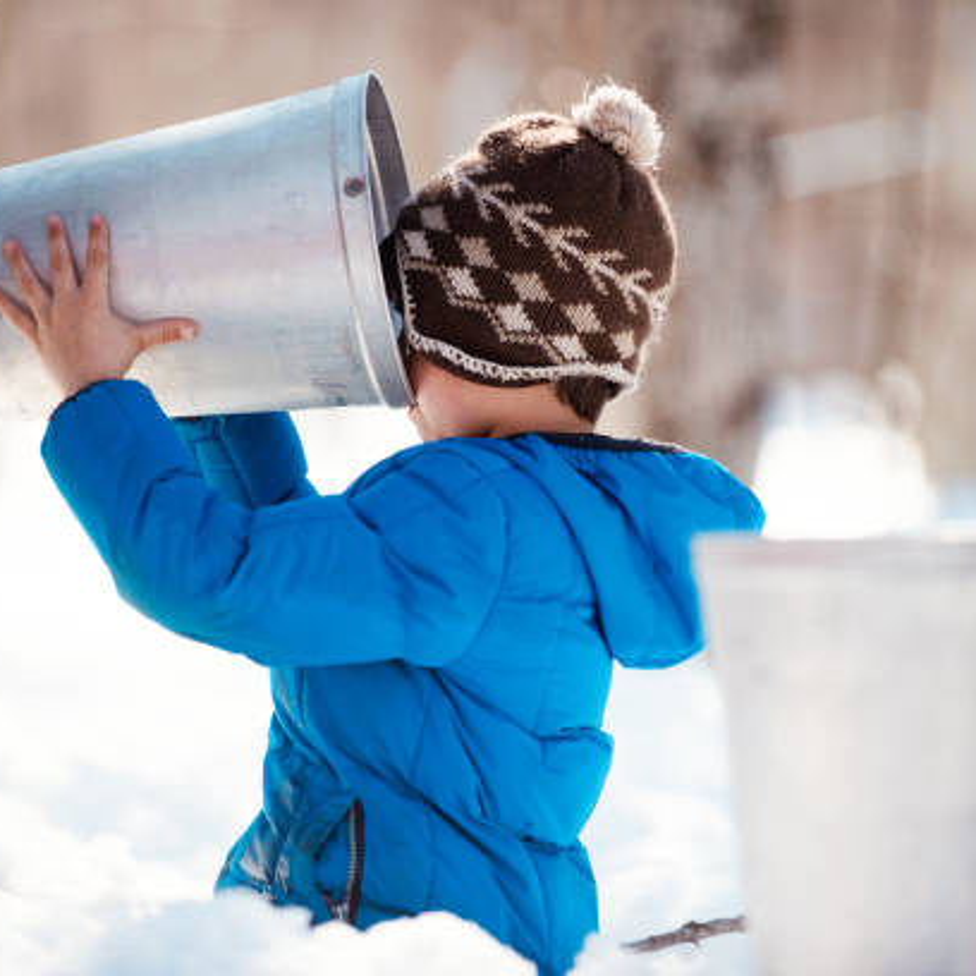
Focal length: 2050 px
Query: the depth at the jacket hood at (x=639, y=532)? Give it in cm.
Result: about 129.4 centimeters
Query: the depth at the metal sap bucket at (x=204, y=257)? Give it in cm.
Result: about 124.1 centimeters
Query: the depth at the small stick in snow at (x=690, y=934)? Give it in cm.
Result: about 120.8 centimeters
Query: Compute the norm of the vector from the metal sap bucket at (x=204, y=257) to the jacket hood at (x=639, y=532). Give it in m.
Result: about 0.320 meters
